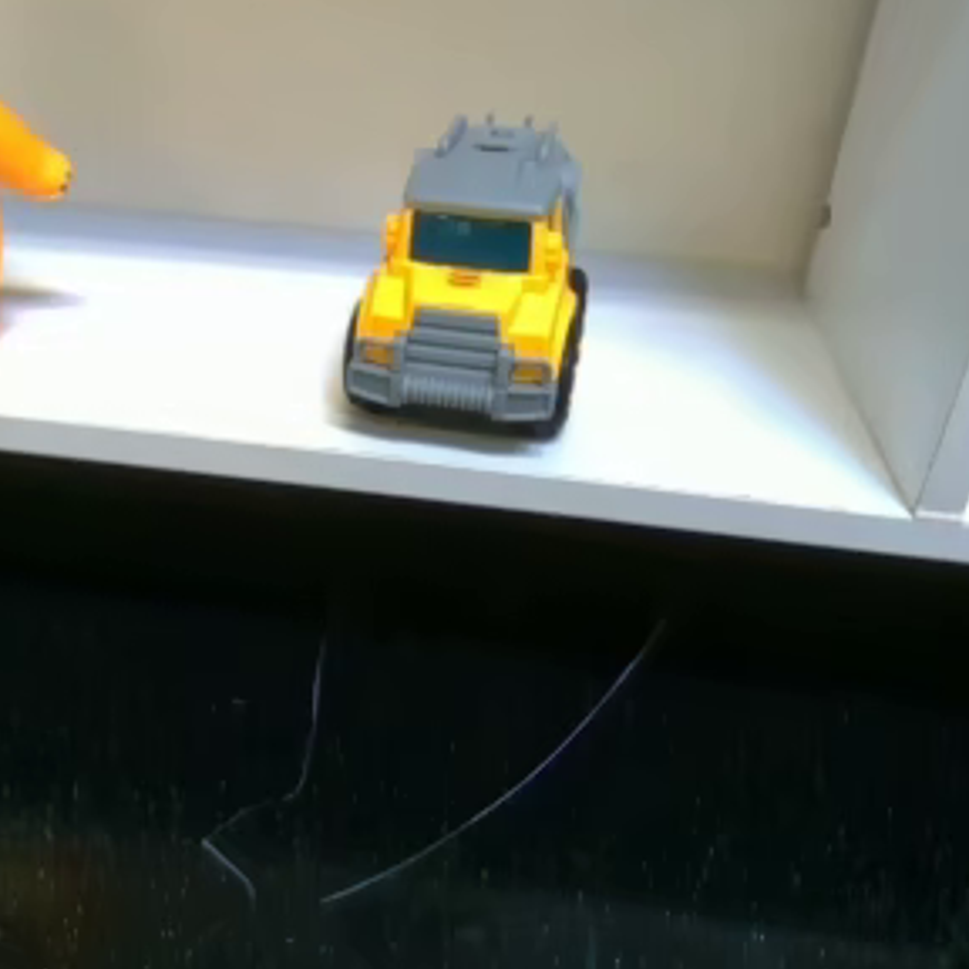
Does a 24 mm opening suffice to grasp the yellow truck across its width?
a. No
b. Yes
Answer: a
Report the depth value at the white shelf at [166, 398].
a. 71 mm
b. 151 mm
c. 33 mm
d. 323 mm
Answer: d
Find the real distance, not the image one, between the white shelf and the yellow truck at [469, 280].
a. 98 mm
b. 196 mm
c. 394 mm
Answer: a
